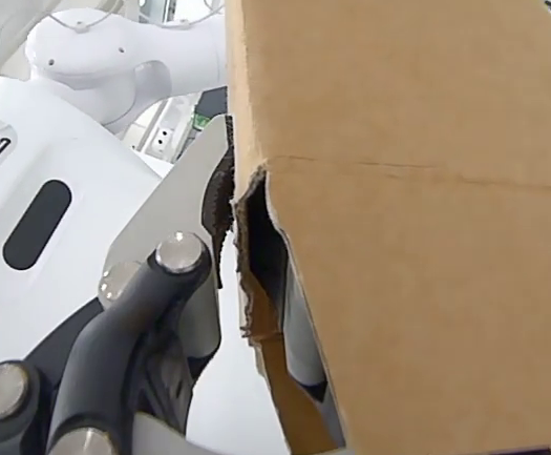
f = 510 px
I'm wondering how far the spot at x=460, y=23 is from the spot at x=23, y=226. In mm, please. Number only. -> 325
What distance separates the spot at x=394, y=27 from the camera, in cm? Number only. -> 10.3
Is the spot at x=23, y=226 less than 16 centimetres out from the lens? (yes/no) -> No
